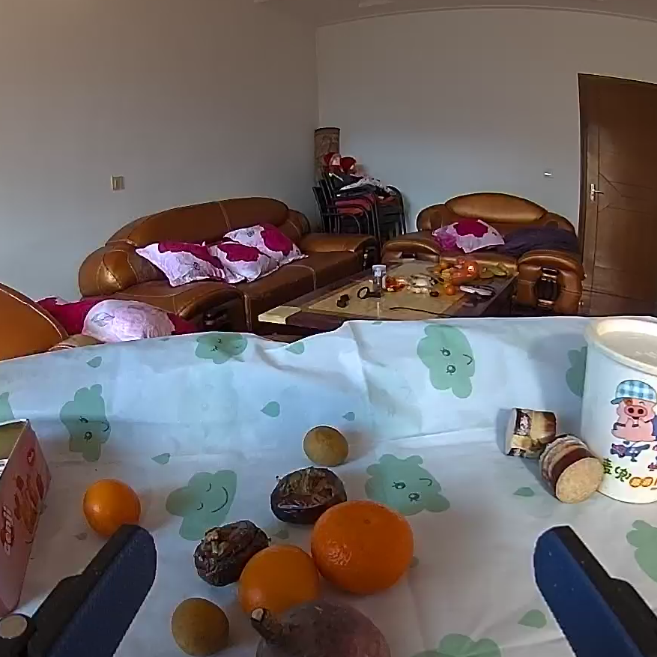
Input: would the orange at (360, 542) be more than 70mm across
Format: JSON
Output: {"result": false}
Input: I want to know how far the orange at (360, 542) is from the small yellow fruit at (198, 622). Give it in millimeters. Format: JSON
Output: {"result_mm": 81}
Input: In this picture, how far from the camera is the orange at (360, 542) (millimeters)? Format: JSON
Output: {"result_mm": 198}
